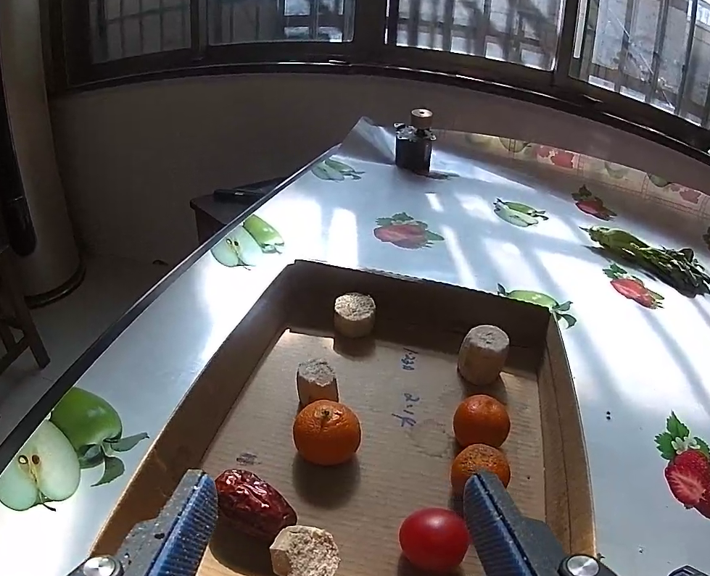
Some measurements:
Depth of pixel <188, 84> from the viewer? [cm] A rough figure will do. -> approximately 137 centimetres
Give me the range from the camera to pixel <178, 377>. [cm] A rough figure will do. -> approximately 27 centimetres
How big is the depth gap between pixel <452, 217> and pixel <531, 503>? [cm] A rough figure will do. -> approximately 32 centimetres
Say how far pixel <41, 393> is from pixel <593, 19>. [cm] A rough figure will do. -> approximately 214 centimetres
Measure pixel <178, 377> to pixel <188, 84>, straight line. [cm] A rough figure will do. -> approximately 143 centimetres
